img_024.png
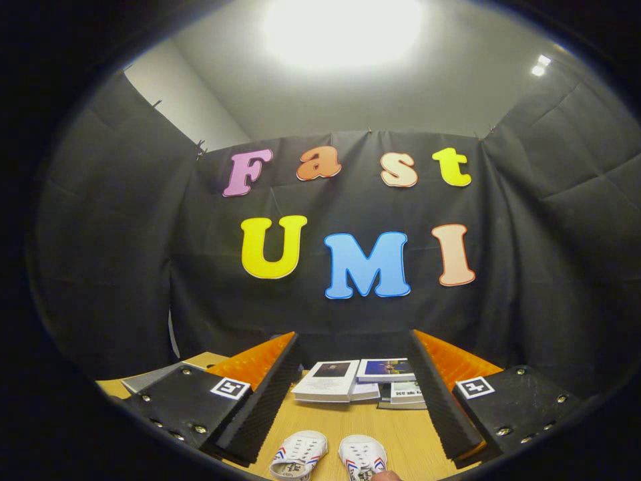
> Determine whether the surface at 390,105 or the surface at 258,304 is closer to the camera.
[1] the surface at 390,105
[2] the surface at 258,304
[2] the surface at 258,304
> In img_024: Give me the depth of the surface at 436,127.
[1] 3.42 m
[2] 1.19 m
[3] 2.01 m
[3] 2.01 m
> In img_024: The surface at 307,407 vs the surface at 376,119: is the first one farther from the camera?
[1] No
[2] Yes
[1] No
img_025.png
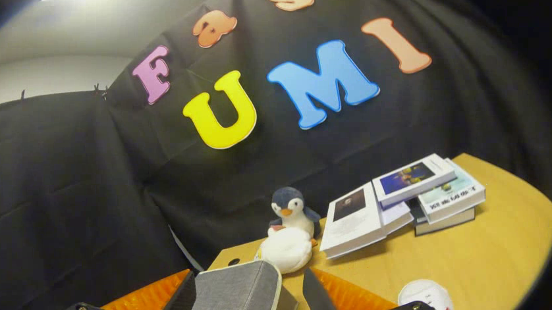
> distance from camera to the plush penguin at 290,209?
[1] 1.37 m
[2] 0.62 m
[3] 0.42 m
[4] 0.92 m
[2] 0.62 m
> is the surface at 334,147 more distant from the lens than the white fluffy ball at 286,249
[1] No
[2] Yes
[2] Yes
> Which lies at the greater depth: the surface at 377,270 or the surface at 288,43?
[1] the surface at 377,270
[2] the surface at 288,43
[2] the surface at 288,43
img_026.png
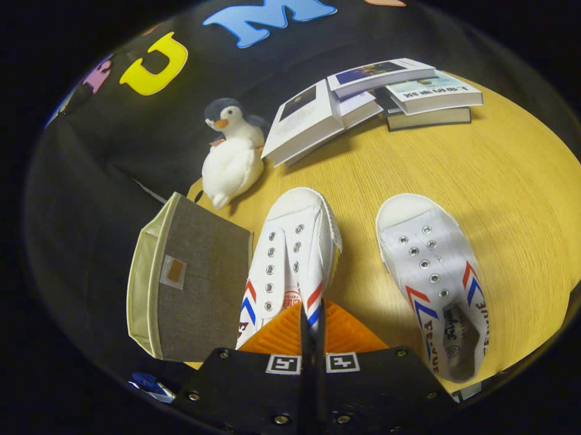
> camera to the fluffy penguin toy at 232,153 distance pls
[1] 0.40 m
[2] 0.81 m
[1] 0.40 m
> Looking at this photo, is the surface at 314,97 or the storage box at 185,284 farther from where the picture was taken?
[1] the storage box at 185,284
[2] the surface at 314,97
[2] the surface at 314,97
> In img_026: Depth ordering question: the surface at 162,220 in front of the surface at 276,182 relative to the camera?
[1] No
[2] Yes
[2] Yes
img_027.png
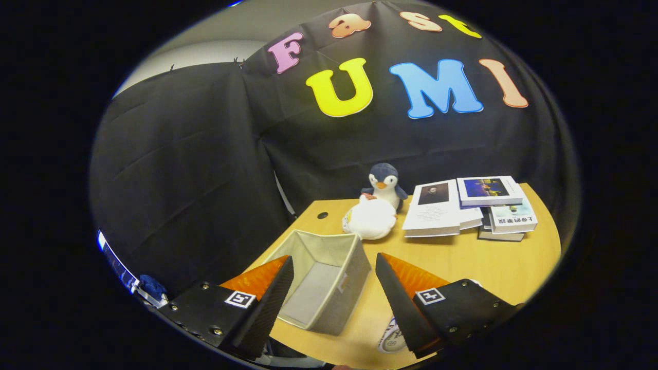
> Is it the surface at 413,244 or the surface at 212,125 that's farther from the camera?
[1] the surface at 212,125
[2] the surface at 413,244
[1] the surface at 212,125
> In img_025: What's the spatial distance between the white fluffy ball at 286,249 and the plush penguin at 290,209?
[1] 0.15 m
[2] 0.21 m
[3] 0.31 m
[1] 0.15 m
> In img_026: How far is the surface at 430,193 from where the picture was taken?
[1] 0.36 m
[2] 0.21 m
[2] 0.21 m
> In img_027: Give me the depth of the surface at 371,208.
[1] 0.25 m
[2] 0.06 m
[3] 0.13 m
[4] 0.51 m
[4] 0.51 m
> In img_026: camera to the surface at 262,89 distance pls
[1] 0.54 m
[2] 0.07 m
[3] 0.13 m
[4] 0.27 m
[1] 0.54 m
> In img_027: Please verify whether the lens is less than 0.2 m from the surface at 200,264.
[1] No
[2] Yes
[1] No
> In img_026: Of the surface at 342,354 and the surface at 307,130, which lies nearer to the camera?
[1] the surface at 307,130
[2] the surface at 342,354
[2] the surface at 342,354
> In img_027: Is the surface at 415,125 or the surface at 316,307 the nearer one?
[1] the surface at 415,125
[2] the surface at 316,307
[2] the surface at 316,307
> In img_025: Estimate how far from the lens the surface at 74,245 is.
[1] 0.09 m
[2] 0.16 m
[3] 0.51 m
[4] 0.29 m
[3] 0.51 m
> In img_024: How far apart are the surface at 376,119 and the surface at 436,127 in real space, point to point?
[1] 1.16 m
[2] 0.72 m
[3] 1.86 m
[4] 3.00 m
[2] 0.72 m
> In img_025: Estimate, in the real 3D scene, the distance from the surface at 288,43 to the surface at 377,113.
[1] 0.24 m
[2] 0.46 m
[2] 0.46 m
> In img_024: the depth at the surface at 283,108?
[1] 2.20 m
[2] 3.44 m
[1] 2.20 m
